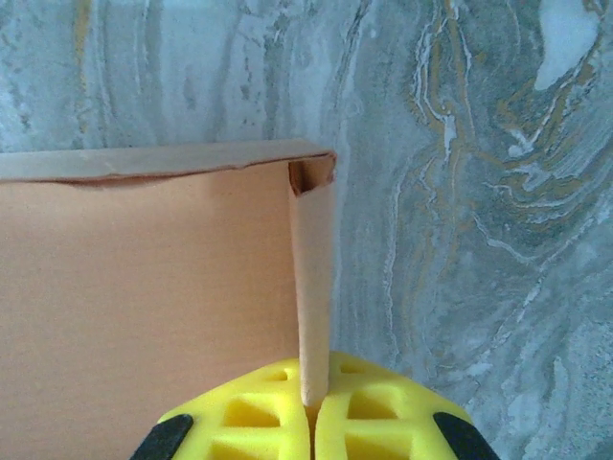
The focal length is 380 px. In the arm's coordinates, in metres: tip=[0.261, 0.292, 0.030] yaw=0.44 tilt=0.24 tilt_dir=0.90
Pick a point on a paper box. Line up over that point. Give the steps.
Paper box: at (144, 287)
Where the gripper would land: (299, 335)
Gap right in the picture ~ -0.040 m
Gap up in the picture ~ 0.021 m
Picture right, in the arm's axes = (cos(yaw), sin(yaw)) = (cos(0.44), sin(0.44)) = (0.905, 0.426)
Picture up, in the arm's axes = (-sin(yaw), cos(yaw)) = (-0.426, 0.905)
Move = gap right * picture right + gap up * picture up = -0.040 * (0.905, 0.426) + 0.021 * (-0.426, 0.905) = (-0.045, 0.002) m
Goal = tip + move = (0.261, 0.292) + (-0.045, 0.002) = (0.216, 0.294) m
Length of the move = sqrt((-0.045)**2 + 0.002**2) = 0.045 m
Lined up already (within 0.02 m)? 0.045 >= 0.02, so no
